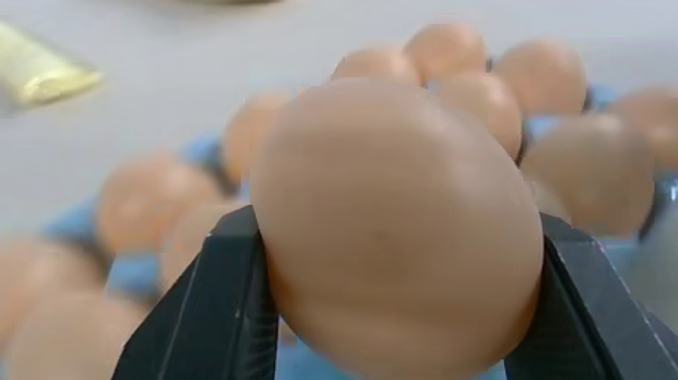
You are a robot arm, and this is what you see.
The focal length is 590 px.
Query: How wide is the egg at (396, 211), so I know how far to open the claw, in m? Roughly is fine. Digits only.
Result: 0.04
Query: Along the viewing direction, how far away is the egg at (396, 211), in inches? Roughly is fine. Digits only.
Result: 3
